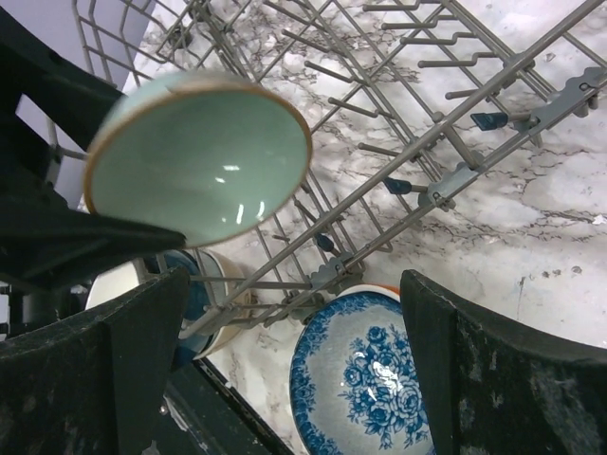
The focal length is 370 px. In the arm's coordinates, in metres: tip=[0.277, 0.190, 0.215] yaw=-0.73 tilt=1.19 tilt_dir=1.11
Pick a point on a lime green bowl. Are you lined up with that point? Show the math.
Lime green bowl: at (201, 154)
Spot straight below the gripper: (392, 292)
Gap right in the image ≈ -0.062 m
Gap up in the image ≈ 0.072 m
Image right, in the arm's axes = (cos(yaw), sin(yaw)) = (cos(-0.73), sin(-0.73)) = (0.745, -0.667)
Image up, in the arm's axes = (-sin(yaw), cos(yaw)) = (0.667, 0.745)
Move = gap right × image right + gap up × image up = -0.062 × (0.745, -0.667) + 0.072 × (0.667, 0.745) = (0.002, 0.095) m
Goal = tip + move = (0.277, 0.190) + (0.002, 0.095) = (0.279, 0.285) m
Distance to move = √(0.002² + 0.095²) = 0.095 m
Lined up (within 0.02 m)? 0.095 ≥ 0.02, so no
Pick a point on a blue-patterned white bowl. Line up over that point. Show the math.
Blue-patterned white bowl: at (357, 403)
Spot straight below the gripper: (392, 292)
Gap right in the image ≈ -0.050 m
Gap up in the image ≈ -0.077 m
Image right, in the arm's axes = (cos(yaw), sin(yaw)) = (cos(-0.73), sin(-0.73)) = (0.745, -0.667)
Image up, in the arm's axes = (-sin(yaw), cos(yaw)) = (0.667, 0.745)
Move = gap right × image right + gap up × image up = -0.050 × (0.745, -0.667) + (-0.077) × (0.667, 0.745) = (-0.089, -0.024) m
Goal = tip + move = (0.277, 0.190) + (-0.089, -0.024) = (0.188, 0.166) m
Distance to move = √((-0.089)² + (-0.024)²) = 0.092 m
Lined up already (within 0.02 m)? 0.092 ≥ 0.02, so no
